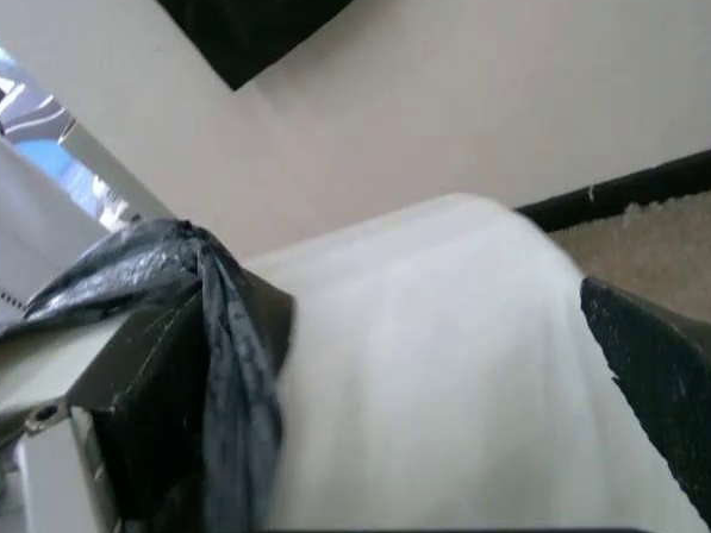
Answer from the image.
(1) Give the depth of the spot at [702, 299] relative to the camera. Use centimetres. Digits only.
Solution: 46.5
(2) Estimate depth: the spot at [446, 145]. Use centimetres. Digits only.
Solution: 57.7
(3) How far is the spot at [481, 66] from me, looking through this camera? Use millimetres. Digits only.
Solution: 486
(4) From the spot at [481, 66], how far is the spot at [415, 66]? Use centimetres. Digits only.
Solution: 8.4
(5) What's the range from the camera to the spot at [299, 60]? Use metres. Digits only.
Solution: 0.540
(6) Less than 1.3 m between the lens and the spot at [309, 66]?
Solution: Yep
